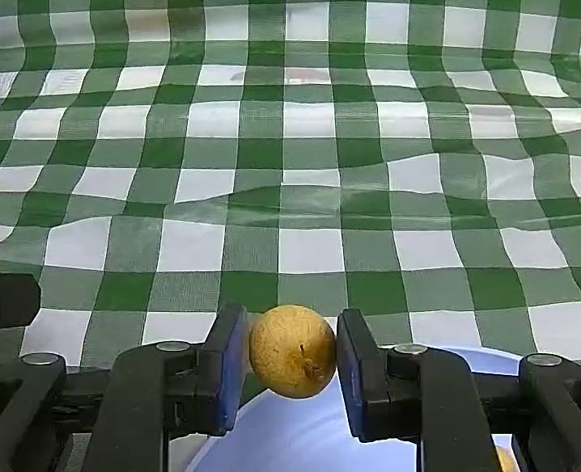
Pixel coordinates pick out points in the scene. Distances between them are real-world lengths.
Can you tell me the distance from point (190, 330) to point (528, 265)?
17.5cm

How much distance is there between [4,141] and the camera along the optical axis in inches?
14.68

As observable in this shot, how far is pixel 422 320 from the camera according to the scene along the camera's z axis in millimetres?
277

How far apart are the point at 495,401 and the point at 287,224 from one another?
236 mm

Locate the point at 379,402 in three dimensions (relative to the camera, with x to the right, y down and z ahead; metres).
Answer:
(0.014, 0.027, 0.095)

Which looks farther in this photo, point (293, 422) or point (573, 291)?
point (573, 291)

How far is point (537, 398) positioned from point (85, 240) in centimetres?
26.7

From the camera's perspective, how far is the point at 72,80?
16.68 inches

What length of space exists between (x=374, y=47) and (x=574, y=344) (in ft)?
0.909

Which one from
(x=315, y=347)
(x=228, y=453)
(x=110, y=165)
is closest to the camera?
(x=315, y=347)

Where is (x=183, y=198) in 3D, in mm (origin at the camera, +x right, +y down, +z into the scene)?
(-61, -21, 338)

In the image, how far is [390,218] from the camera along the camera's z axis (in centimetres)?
32.6

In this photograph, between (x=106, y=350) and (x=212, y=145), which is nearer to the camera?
(x=106, y=350)

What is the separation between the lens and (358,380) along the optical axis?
0.104 metres

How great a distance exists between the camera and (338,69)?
43.5 cm

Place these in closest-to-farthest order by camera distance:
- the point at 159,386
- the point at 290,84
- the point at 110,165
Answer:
the point at 159,386 < the point at 110,165 < the point at 290,84

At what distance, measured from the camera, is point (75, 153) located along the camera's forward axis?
1.196ft

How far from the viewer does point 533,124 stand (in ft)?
1.237

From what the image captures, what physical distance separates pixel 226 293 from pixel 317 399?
78 millimetres

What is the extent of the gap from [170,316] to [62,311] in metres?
0.054

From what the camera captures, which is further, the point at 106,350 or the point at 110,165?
the point at 110,165

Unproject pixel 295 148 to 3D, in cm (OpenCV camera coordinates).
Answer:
(0.3, -5.4, 37.1)

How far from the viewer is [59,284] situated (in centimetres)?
28.9
